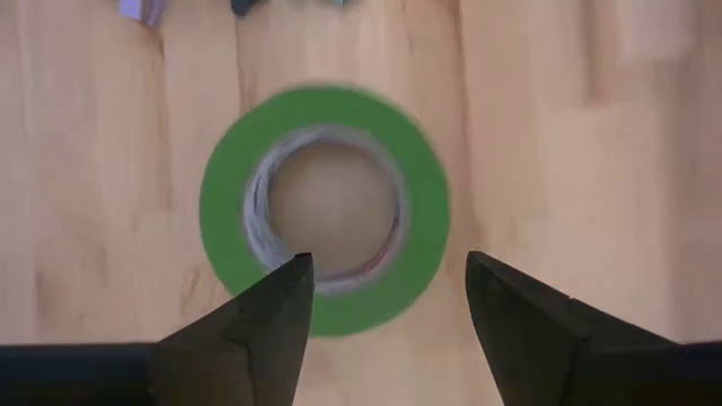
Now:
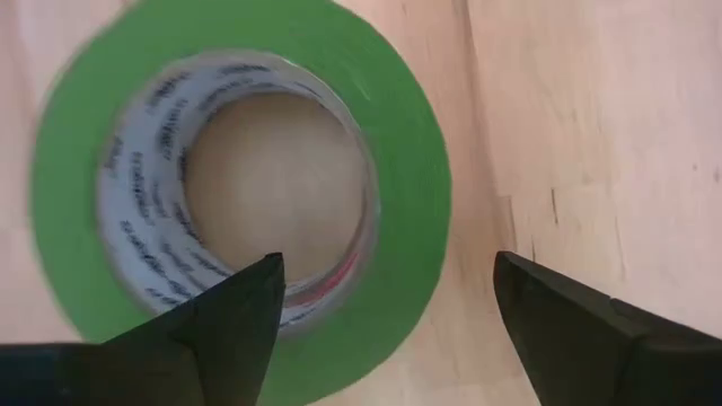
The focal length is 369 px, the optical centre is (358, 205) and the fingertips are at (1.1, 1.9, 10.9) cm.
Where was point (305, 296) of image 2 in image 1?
[352, 272]
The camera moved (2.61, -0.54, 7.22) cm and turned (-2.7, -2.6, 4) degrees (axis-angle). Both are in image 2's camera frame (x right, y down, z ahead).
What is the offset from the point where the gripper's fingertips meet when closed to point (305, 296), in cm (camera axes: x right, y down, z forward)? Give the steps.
Match in image 1: (352, 272)
Lens distortion: small
With the camera's turn undone = (352, 272) rotated by (2.7, 2.6, -4) degrees = (373, 254)
Disparity in x = 373 - 305 = 68 px
Pixels from centre = 373 - 358 = 15 px
Depth = (focal length * move right - pixels from centre * move ahead) / disparity = (369 * 2.61 - 15 * 7.22) / 68 = (963.09 - 108.3) / 68 = 854.79 / 68 = 12.6 cm
Right of the camera = (x - centre x) * depth / focal length = (305 - 358) * 12.6 / 369 = -1.8 cm
Down from the camera = (y - centre y) * depth / focal length = (296 - 205) * 12.6 / 369 = 3.1 cm
Offset = (right, down, depth) - fingertips = (-1.8, 3.1, 12.6) - (1.1, 1.9, 10.9) = (-2.9, 1.2, 1.7) cm
Between the fingers? maybe
